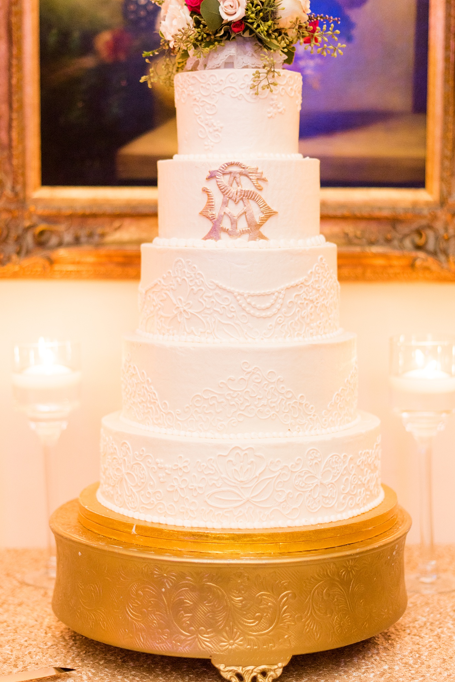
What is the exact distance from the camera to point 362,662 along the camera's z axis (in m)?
2.96

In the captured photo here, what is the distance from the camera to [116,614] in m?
2.83

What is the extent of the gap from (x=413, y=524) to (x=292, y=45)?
2.25 metres

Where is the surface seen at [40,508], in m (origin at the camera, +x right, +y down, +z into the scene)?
(-0.86, 0.77, 4.08)

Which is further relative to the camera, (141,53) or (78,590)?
(141,53)

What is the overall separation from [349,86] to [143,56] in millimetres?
895

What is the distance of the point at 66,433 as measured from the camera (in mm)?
4044

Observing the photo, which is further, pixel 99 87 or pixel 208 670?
pixel 99 87

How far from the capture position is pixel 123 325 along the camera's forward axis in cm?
397

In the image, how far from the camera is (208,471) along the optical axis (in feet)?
9.17

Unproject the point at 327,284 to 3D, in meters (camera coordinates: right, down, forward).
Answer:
(0.34, -0.19, 2.99)

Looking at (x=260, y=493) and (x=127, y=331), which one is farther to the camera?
(x=127, y=331)

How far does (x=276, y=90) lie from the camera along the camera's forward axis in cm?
287

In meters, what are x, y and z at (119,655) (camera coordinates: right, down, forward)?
(-0.37, 1.07, 3.04)

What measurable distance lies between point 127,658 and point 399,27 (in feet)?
8.94

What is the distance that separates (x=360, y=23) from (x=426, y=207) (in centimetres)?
83

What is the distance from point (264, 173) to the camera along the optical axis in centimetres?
285

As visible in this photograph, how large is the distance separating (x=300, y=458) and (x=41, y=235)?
167 cm

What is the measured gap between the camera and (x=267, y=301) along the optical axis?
9.34ft

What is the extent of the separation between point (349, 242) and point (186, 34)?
1.29m

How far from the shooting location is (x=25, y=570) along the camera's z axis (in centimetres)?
377
